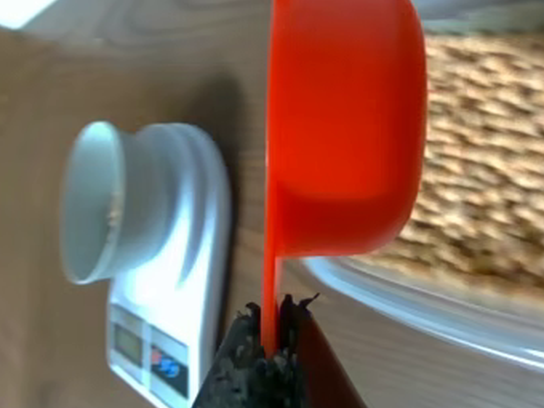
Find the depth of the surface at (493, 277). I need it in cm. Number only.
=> 18
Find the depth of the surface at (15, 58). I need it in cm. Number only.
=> 101
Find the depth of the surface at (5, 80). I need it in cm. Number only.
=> 104
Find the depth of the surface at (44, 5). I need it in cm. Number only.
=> 88
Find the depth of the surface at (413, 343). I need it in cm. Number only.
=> 26
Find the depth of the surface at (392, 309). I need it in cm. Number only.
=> 18
